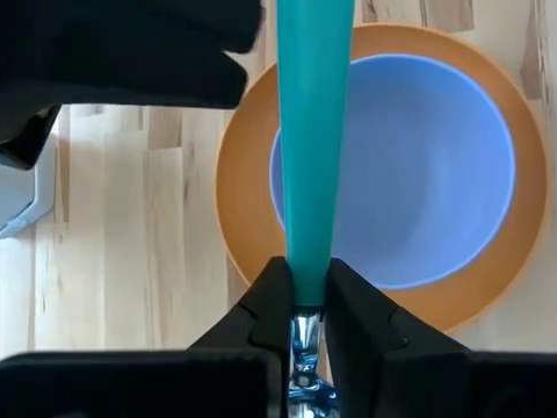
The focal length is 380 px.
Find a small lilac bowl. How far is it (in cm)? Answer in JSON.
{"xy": [427, 180], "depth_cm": 28.6}
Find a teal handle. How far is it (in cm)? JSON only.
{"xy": [301, 56], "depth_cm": 6.5}
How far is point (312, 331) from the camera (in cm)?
10.0
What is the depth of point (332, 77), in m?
0.067
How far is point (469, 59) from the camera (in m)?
0.286
